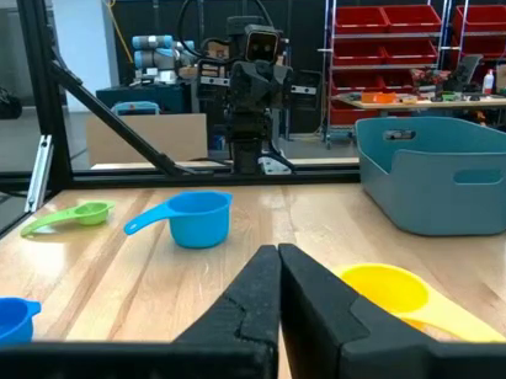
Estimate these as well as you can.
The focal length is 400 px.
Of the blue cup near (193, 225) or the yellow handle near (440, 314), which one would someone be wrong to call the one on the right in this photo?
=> the blue cup
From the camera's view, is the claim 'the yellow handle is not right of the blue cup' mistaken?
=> yes
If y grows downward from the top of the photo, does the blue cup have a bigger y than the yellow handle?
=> no
